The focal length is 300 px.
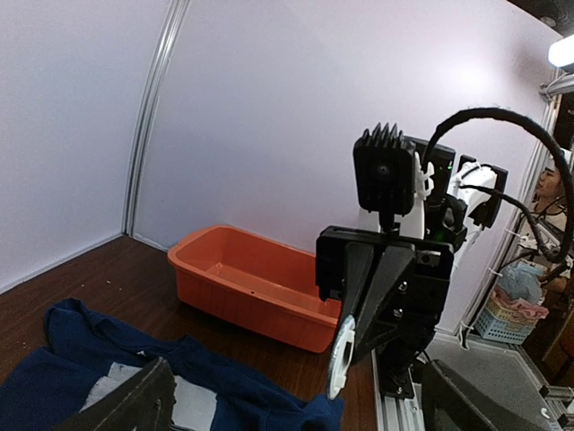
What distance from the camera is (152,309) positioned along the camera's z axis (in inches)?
20.69

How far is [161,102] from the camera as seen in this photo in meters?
0.736

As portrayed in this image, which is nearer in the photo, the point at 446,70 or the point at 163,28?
the point at 446,70

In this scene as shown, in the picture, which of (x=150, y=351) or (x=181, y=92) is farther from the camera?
(x=181, y=92)

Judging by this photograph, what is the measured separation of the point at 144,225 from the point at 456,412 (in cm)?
91.3

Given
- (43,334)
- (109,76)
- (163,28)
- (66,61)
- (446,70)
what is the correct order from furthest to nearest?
(163,28)
(446,70)
(109,76)
(66,61)
(43,334)

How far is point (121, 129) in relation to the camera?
0.674 meters

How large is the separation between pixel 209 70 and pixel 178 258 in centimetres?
48.6

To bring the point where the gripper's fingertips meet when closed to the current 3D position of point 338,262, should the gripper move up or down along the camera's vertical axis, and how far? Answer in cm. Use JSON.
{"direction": "up", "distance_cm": 2.5}

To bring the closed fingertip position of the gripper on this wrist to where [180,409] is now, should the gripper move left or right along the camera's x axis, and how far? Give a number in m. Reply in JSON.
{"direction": "left", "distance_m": 0.156}

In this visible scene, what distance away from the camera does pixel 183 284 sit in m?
0.545

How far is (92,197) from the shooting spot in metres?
0.642

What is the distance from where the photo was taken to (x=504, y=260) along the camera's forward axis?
66.5 centimetres

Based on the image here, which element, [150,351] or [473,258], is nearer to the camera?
[150,351]

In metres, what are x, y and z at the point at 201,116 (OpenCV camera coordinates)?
(-0.245, -0.283, 0.730)

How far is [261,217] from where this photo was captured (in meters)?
0.772

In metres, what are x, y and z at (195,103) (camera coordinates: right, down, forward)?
(-0.260, -0.318, 0.724)

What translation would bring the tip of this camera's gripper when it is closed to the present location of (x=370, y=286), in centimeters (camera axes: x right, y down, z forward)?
(4.3, -1.7, 7.6)

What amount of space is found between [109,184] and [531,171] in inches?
43.54

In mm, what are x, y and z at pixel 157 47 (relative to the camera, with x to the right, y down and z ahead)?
(-377, -487, 673)

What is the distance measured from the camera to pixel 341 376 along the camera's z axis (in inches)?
5.14

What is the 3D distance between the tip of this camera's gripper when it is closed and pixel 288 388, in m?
0.411

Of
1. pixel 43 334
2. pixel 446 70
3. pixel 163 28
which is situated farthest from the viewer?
pixel 163 28

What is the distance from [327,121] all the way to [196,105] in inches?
13.57

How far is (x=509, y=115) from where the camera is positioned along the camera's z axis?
12.8 cm

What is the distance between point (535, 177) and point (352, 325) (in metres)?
0.766

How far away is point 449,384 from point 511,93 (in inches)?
31.91
